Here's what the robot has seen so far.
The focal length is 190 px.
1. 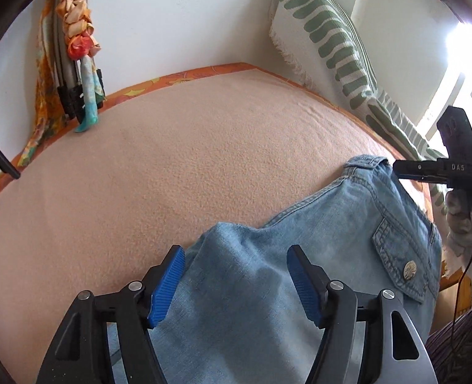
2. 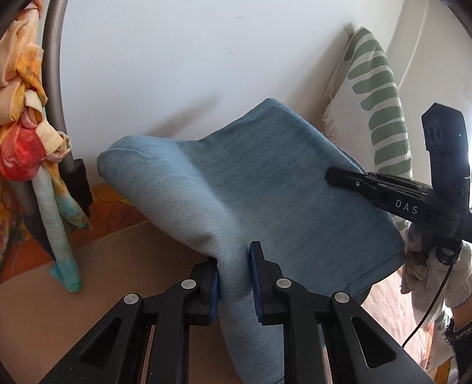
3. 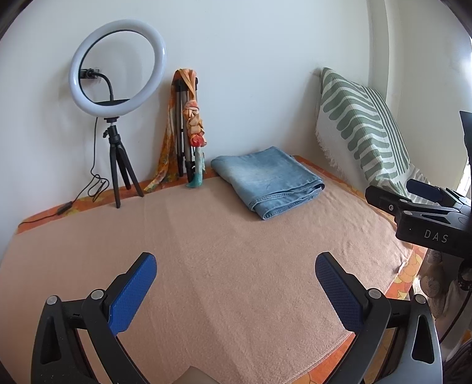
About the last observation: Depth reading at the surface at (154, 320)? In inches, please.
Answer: Approximately 8.0 inches.
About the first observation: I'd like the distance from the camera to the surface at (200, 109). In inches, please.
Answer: Approximately 10.3 inches.
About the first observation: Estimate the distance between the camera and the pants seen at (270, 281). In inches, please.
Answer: Approximately 4.5 inches.
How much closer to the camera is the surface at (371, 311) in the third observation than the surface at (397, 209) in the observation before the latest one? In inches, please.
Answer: 2.2 inches.
